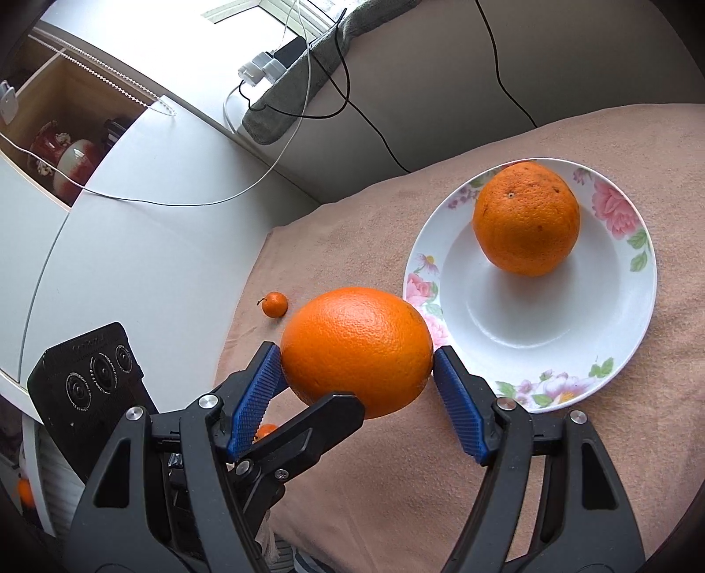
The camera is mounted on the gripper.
(1) Depth-wise, which is further back, the floral white plate or the small mandarin? Answer in a sentence.
Solution: The more distant is the small mandarin.
(2) What would you say the width of the small mandarin is? Tell me briefly.
Solution: Something like 0.040m.
(3) Between the large orange at [357, 351] and the small mandarin at [274, 304], what's the distance? Answer in a sentence.
Solution: That's roughly 0.280m.
(4) Say which is nearer to the lens: the white cabinet or the large orange. Tell me briefly.
Solution: The large orange, it seems.
